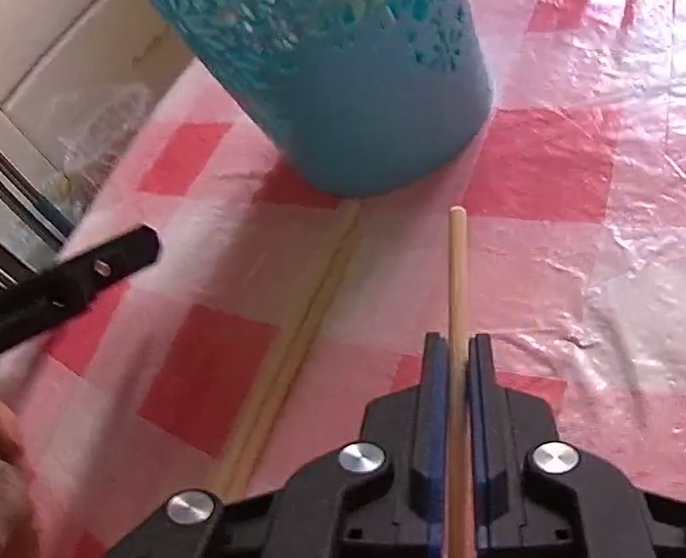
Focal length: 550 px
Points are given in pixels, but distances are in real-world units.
point-to-point distance point [294, 286]–point [538, 479]:
154 mm
line length point [609, 261] to point [89, 428]:
230 mm
camera range to point [294, 286]:
219 mm
farther target (point [538, 479], point [89, 428]):
point [89, 428]
which nearer point [666, 190] or point [537, 187]:
point [666, 190]
point [399, 6] depth estimate:
161 mm
distance from point [537, 187] to point [399, 6]:
82 mm
